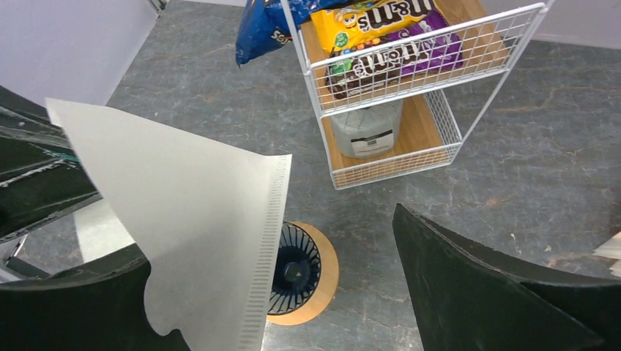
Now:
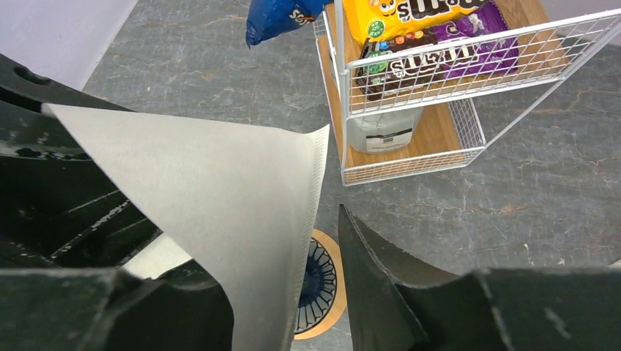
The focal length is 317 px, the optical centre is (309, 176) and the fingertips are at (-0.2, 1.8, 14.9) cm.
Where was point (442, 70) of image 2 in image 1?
[397, 68]
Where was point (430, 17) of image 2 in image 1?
[386, 26]
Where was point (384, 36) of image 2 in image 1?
[348, 45]
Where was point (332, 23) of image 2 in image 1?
[305, 38]
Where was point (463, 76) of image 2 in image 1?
[415, 72]
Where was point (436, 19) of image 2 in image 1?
[391, 27]
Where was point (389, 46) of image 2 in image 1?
[351, 52]
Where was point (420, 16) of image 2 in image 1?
[378, 26]
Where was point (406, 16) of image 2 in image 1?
[366, 27]
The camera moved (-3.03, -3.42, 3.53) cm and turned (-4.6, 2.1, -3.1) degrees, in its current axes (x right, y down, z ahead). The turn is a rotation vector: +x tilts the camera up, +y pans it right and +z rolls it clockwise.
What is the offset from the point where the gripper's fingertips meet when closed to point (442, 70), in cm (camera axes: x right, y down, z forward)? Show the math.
Match in image 1: (397, 68)
Lens distortion: small
With the camera's turn undone = (397, 68) rotated by (4.6, -2.1, 3.1) degrees = (394, 45)
Parallax in x = 394 - 442 = -48 px
Pixels from centre = 394 - 309 = 85 px
Depth = (focal length × move right - pixels from centre × move ahead) / parallax = (317 × (-3.03) - 85 × 3.53) / (-48) = (-960.51 - 300.05) / (-48) = -1260.56 / (-48) = 26.3 cm
Right of the camera = (x - centre x) × depth / focal length = (442 - 309) × 26.3 / 317 = 11.0 cm
Down from the camera = (y - centre y) × depth / focal length = (70 - 176) × 26.3 / 317 = -8.8 cm
From the fingertips = (right, down, depth) - fingertips = (11.0, -8.8, 26.3) - (-0.2, 1.8, 14.9) = (11.2, -10.6, 11.4) cm
Is that point where the fingertips would close? no
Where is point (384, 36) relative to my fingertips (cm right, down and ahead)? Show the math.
Match in image 1: (348, 45)
Lens distortion: small
With the camera's turn undone = (348, 45) rotated by (4.6, -2.1, 3.1) degrees = (345, 17)
Parallax in x = 345 - 384 = -39 px
Pixels from centre = 345 - 309 = 36 px
Depth = (focal length × move right - pixels from centre × move ahead) / parallax = (317 × (-3.03) - 36 × 3.53) / (-39) = (-960.51 - 127.08) / (-39) = -1087.59 / (-39) = 27.9 cm
Right of the camera = (x - centre x) × depth / focal length = (384 - 309) × 27.9 / 317 = 6.6 cm
Down from the camera = (y - centre y) × depth / focal length = (36 - 176) × 27.9 / 317 = -12.3 cm
From the fingertips = (right, down, depth) - fingertips = (6.6, -12.3, 27.9) - (-0.2, 1.8, 14.9) = (6.8, -14.1, 13.0) cm
Is that point where the fingertips would close? no
